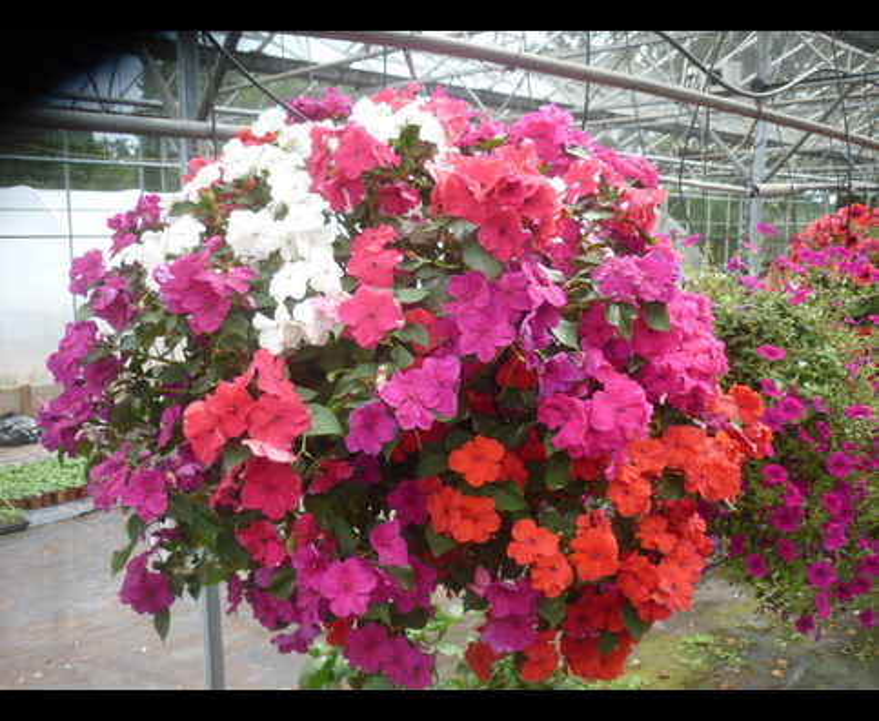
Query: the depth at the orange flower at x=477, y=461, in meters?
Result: Around 1.076 meters.
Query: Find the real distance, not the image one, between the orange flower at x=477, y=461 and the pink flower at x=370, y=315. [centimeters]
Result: Around 16.0 centimeters.
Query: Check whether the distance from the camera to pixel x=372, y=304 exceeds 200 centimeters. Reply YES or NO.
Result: NO
